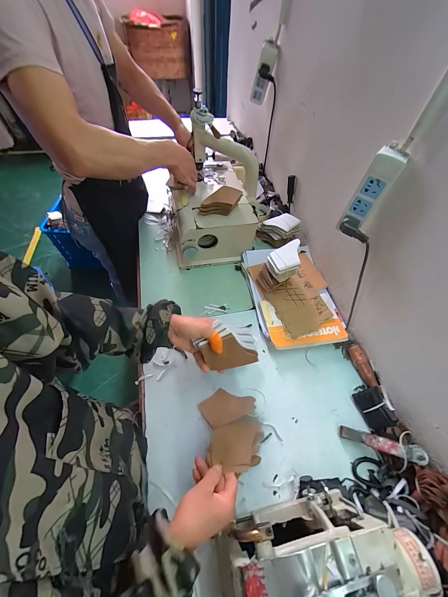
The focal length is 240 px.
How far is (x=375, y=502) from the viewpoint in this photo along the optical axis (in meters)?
0.44

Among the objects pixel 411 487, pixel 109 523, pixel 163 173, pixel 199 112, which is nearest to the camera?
pixel 109 523

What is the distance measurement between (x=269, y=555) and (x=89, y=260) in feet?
5.33

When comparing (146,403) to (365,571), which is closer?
(365,571)

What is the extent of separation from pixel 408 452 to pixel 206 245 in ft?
2.20

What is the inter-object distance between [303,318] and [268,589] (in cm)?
47.9

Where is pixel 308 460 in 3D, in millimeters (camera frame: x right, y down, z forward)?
(172, 331, 483)

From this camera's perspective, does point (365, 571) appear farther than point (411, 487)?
No

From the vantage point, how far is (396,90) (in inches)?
23.92

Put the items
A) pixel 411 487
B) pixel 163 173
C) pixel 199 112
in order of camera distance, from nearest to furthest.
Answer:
pixel 411 487 < pixel 199 112 < pixel 163 173

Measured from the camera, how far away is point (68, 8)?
0.45 metres

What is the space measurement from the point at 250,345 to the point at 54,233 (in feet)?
4.88

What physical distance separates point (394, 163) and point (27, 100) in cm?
65.3

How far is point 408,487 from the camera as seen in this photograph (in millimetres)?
451

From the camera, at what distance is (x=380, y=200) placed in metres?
0.45

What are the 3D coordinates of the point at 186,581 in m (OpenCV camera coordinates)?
(-0.043, 0.328, 0.274)

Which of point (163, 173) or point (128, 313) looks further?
point (163, 173)

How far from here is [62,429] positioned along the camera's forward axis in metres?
0.25

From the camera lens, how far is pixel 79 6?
0.47 metres

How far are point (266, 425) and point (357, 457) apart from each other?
0.638 feet

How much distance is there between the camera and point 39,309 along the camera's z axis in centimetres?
28.7

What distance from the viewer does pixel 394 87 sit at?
610mm

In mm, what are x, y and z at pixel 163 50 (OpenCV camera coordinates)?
(-484, -1982, 1892)
